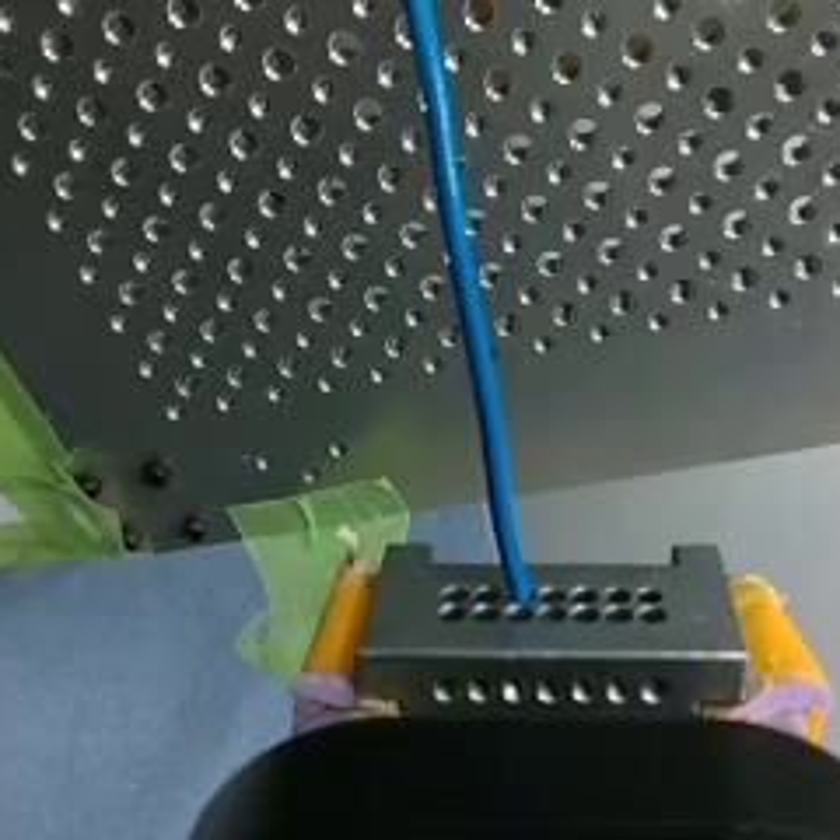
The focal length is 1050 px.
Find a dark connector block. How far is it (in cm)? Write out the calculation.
Pixel: (554, 649)
Edge pixels: (361, 635), (739, 630)
Span in the image = sqrt((739 - 361)^2 + (635 - 630)^2) = 378 px
Actual span: about 4.0 cm
Distance = focal length * actual span / span in the image = 1050 * 4.0 / 378 = 11.1 cm
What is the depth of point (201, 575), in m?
0.566
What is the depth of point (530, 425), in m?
0.386
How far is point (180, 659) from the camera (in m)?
0.577
